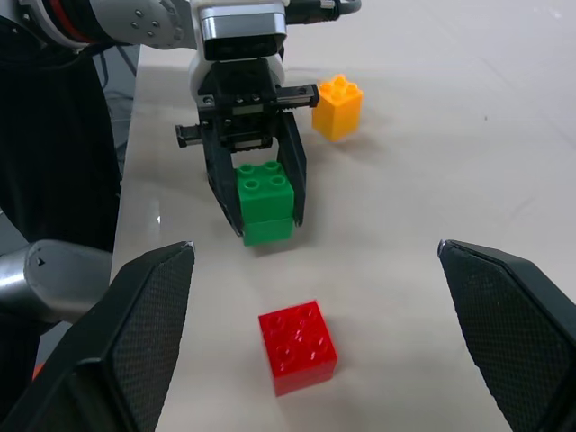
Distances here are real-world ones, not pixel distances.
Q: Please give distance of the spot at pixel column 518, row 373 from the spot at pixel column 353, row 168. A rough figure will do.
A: They're about 0.22 metres apart.
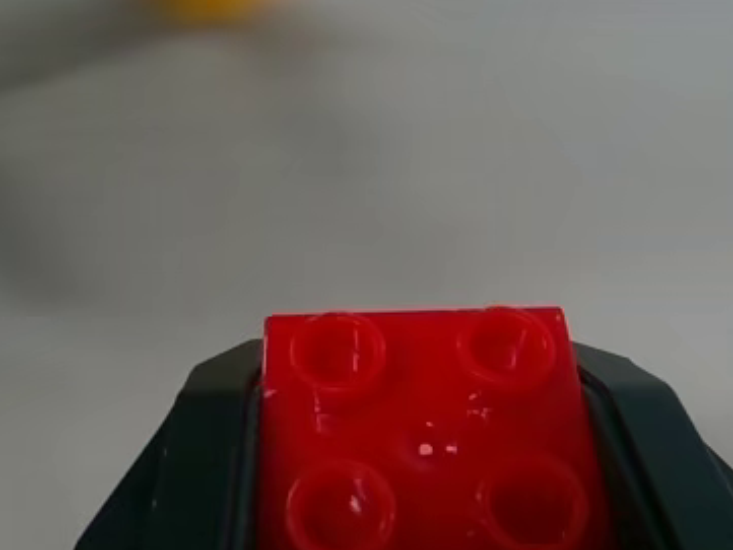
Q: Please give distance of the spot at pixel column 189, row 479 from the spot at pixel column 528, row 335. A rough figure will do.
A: They're about 0.03 metres apart.
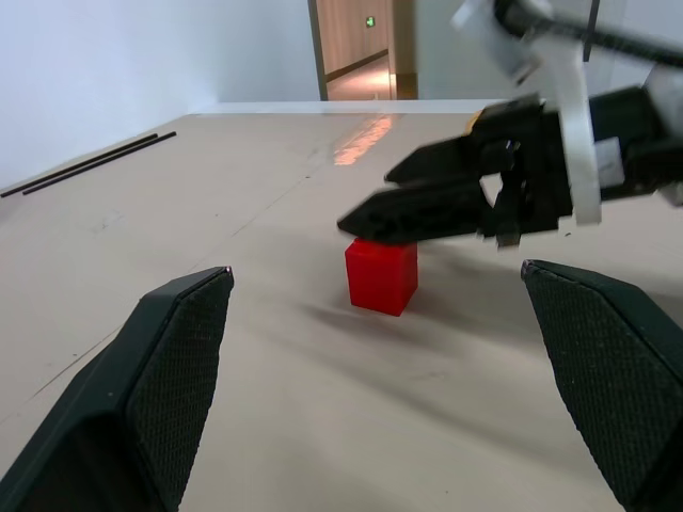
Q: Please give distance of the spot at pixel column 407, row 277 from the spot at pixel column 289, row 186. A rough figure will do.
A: They're about 0.23 metres apart.
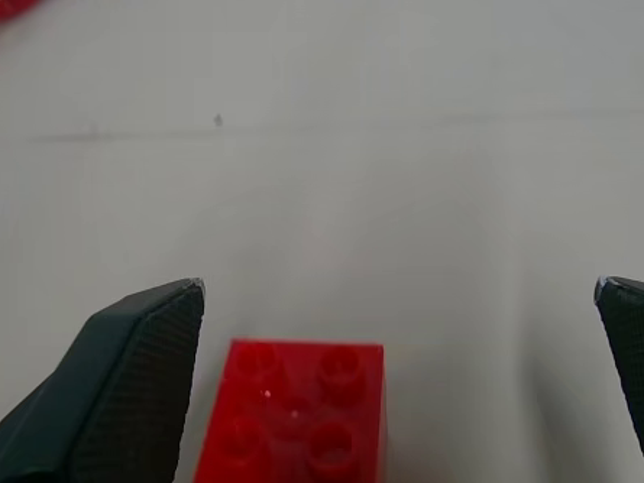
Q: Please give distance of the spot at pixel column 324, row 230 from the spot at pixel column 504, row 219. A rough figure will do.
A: They're about 0.05 metres apart.
